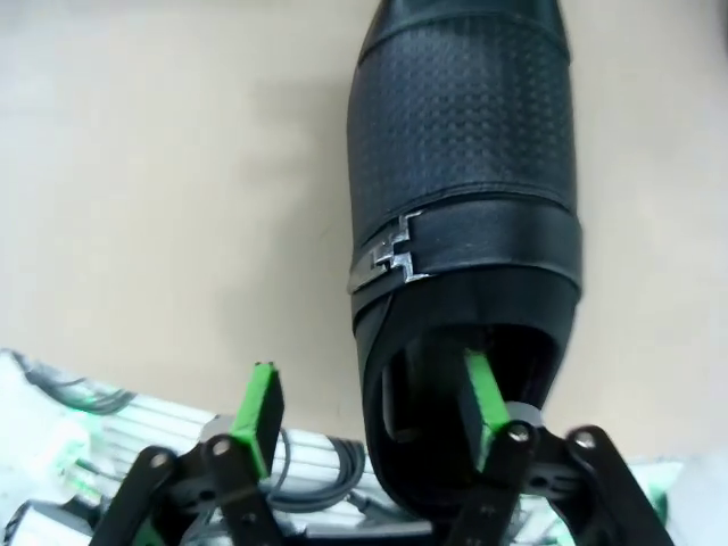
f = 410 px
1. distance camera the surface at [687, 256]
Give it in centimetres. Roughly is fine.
20 centimetres.
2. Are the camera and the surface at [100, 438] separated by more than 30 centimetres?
Yes.
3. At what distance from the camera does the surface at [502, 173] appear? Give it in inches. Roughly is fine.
5 inches.
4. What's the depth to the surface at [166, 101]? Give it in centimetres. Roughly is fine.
18 centimetres.
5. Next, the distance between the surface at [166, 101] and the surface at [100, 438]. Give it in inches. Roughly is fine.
19 inches.
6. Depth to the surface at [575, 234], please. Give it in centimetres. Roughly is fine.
13 centimetres.
